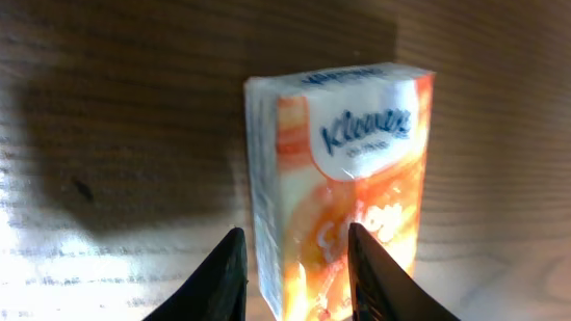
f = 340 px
Prompt: Please report the left/right offset of the small orange tissue packet from the gripper. Give it in mm.
Response: right 13

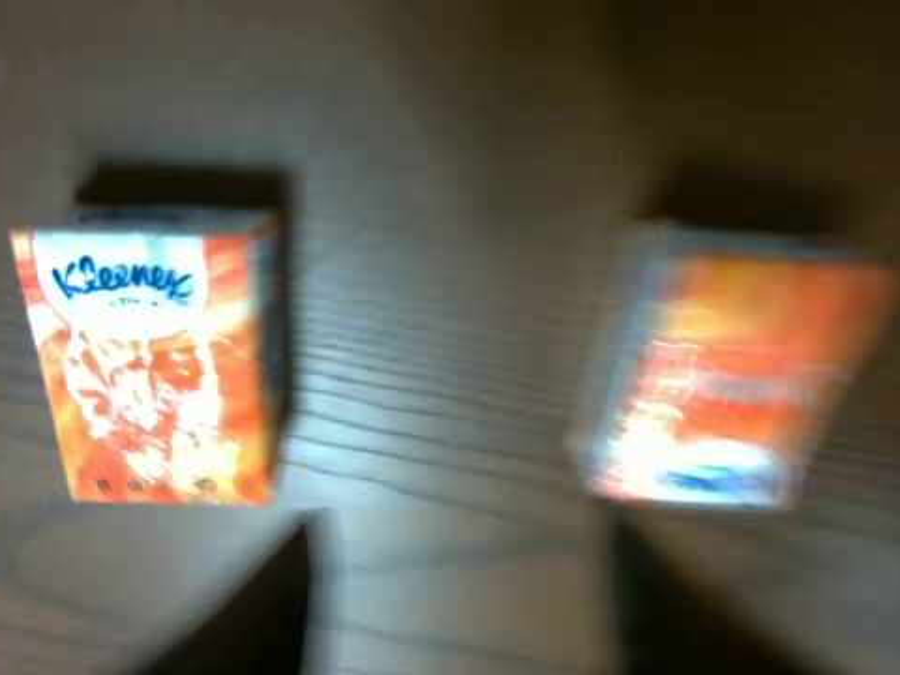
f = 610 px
Prompt: Please report the left/right offset of the small orange tissue packet at [147, 280] from the gripper. Give it in mm.
Response: left 65

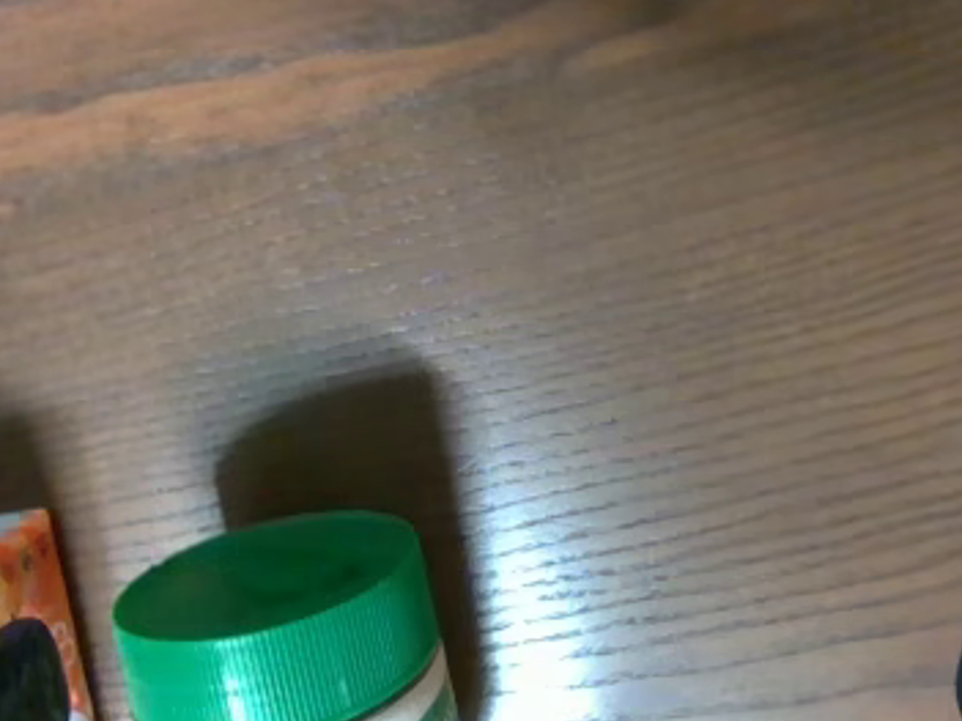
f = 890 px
Prompt: Please report the left/right offset of the green lid from the gripper. Give it in mm.
Response: left 39

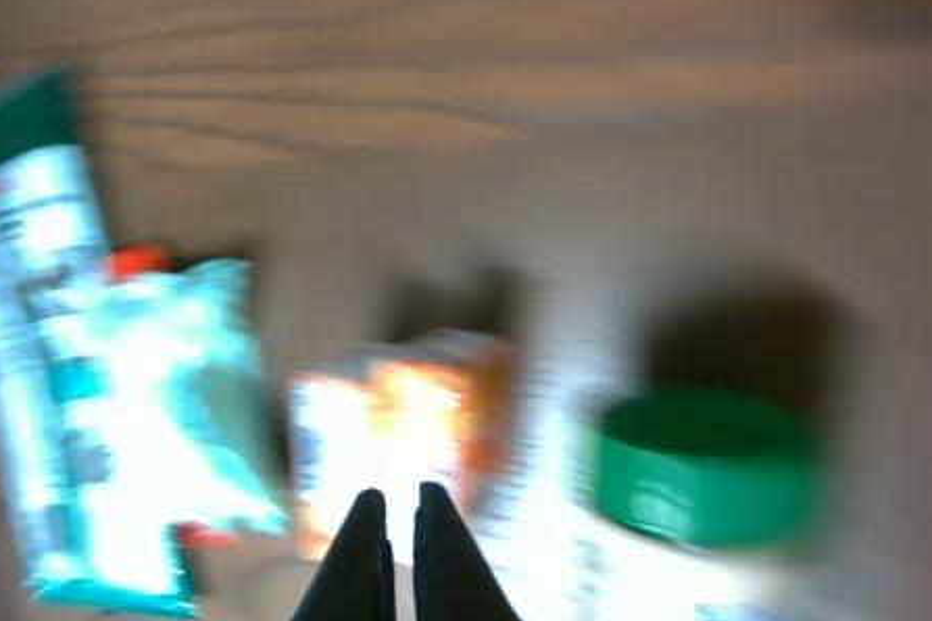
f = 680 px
Prompt: Please report the left/right offset of the teal packet at [15, 217] from the gripper. Give it in mm.
Response: left 196

